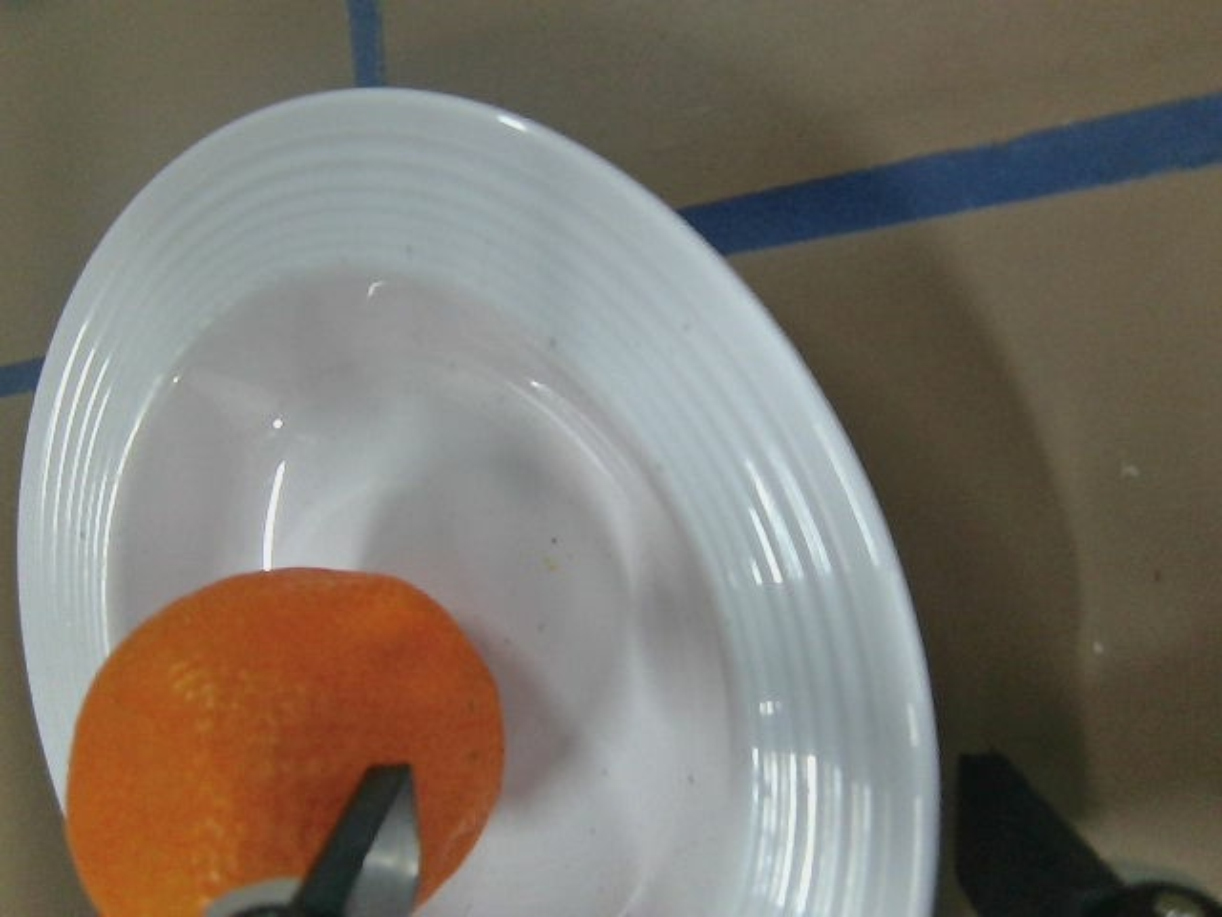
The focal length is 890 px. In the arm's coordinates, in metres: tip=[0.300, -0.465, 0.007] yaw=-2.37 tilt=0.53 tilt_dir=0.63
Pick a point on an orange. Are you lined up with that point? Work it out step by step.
Orange: at (231, 726)
Going straight down, the gripper lands at: (680, 778)
Offset right in the picture ≈ -0.050 m
Offset up in the picture ≈ 0.019 m
Picture right, in the arm's axes = (cos(yaw), sin(yaw)) = (cos(-2.37), sin(-2.37)) = (-0.717, -0.697)
Picture up, in the arm's axes = (-sin(yaw), cos(yaw)) = (0.697, -0.717)
Move = offset right * picture right + offset up * picture up = -0.050 * (-0.717, -0.697) + 0.019 * (0.697, -0.717) = (0.049, 0.021) m
Goal = tip + move = (0.300, -0.465) + (0.049, 0.021) = (0.349, -0.444) m
Length of the move = sqrt(0.049^2 + 0.021^2) = 0.053 m
Lined up (within 0.02 m)? 0.053 >= 0.02, so no
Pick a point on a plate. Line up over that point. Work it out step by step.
Plate: at (392, 335)
Going straight down, the gripper lands at: (680, 778)
Offset right in the picture ≈ -0.053 m
Offset up in the picture ≈ 0.083 m
Picture right, in the arm's axes = (cos(yaw), sin(yaw)) = (cos(-2.37), sin(-2.37)) = (-0.717, -0.697)
Picture up, in the arm's axes = (-sin(yaw), cos(yaw)) = (0.697, -0.717)
Move = offset right * picture right + offset up * picture up = -0.053 * (-0.717, -0.697) + 0.083 * (0.697, -0.717) = (0.096, -0.023) m
Goal = tip + move = (0.300, -0.465) + (0.096, -0.023) = (0.396, -0.488) m
Length of the move = sqrt(0.096^2 + (-0.023)^2) = 0.099 m
Lined up already (within 0.02 m)? 0.099 >= 0.02, so no
